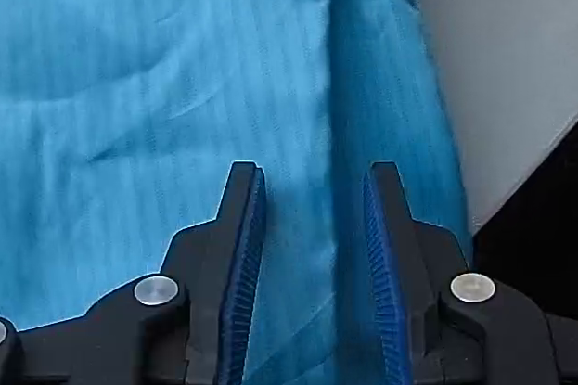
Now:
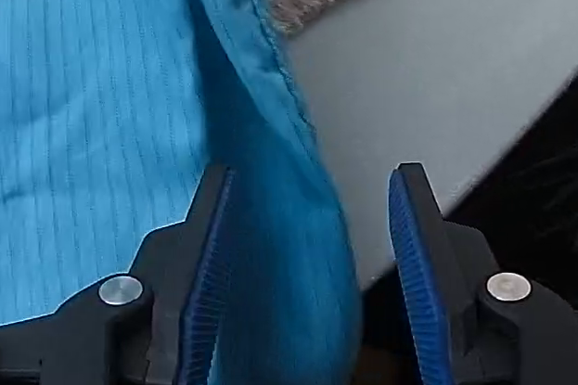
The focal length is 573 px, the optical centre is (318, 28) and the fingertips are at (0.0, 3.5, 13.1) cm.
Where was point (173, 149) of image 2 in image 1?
[292, 100]
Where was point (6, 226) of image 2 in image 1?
[97, 189]
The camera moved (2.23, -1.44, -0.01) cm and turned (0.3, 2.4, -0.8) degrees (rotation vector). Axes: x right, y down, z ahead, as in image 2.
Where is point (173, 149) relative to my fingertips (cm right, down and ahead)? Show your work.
Match in image 1: (292, 100)
Lens distortion: small
With the camera's turn undone = (292, 100) rotated by (-0.3, -2.4, 0.8) degrees = (267, 103)
Shift in x = 267 - 173 = 94 px
Pixels from centre = 267 - 318 = -51 px
Depth = (focal length * move right - pixels from centre * move ahead) / shift = (573 * 2.23 - (-51) * (-0.01)) / 94 = (1277.79 - 0.51) / 94 = 1277.28 / 94 = 13.6 cm
Right of the camera ≈ -3.6 cm
Down from the camera ≈ 3.0 cm
Offset = (right, down, depth) - fingertips = (-3.6, 3.0, 13.6) - (0.0, 3.5, 13.1) = (-3.6, -0.5, 0.5) cm
Between the fingers? maybe
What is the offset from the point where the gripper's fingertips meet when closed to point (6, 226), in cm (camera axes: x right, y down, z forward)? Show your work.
Match in image 1: (97, 189)
Lens distortion: too large to triangulate
Estimated depth ≈ 12.9 cm
Right of the camera ≈ -8.3 cm
Down from the camera ≈ 5.3 cm
Offset = (right, down, depth) - fingertips = (-8.3, 5.3, 12.9) - (0.0, 3.5, 13.1) = (-8.3, 1.8, -0.2) cm
Between the fingers? no
